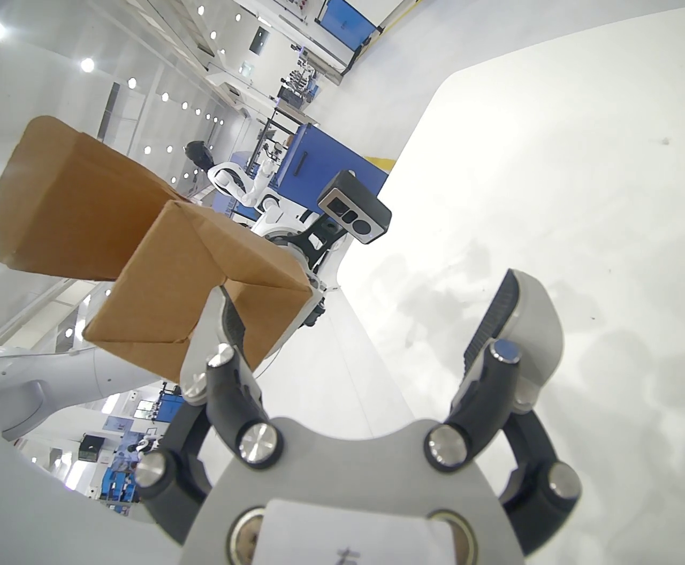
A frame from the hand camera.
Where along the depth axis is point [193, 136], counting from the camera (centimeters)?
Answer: 579.5 centimeters
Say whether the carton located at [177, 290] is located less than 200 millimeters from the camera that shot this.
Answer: yes
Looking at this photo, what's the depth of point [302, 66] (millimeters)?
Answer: 5188 millimeters
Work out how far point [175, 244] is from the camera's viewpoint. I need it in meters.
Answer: 0.118 meters
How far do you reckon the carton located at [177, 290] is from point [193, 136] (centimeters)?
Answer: 740.6 centimeters
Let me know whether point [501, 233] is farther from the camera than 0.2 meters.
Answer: yes
